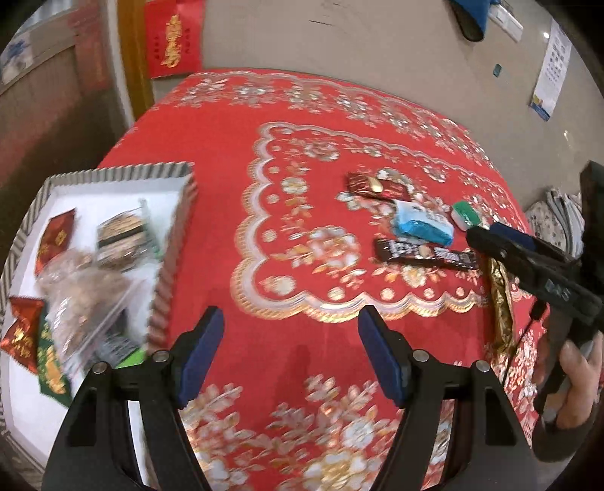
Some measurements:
Measured from the camera, pixel (116,187) is 20 cm away.
Checking pixel (251,91) against pixel (257,290), the one with less depth is pixel (257,290).
Measured from the camera, the closer of pixel (457,311) and pixel (446,371) is pixel (446,371).
The camera sees pixel (268,177) at a depth of 25 cm.
distance from pixel (251,91) to pixel (116,187) is roughly 32 cm
The straight-line distance between pixel (457,311) and pixel (268,177) is 25 cm.
In this image, the depth of pixel (450,355) is roughly 17 cm.
